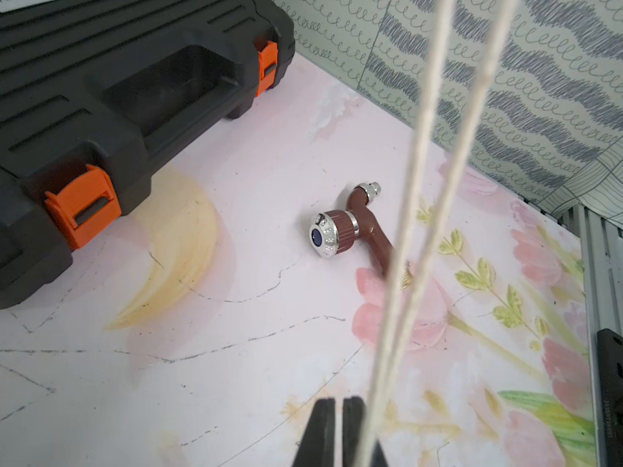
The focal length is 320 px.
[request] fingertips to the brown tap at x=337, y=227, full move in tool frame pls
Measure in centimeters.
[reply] The gripper should go 0.2 cm left, 3.4 cm down and 19.0 cm forward.
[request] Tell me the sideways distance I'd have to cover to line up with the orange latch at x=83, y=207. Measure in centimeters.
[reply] About 16.0 cm left.
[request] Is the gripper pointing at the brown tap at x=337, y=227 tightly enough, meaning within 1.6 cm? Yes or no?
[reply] no
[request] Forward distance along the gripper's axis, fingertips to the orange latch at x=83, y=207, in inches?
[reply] Close to 4.9 in.
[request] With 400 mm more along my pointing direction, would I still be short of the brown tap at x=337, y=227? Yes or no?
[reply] no
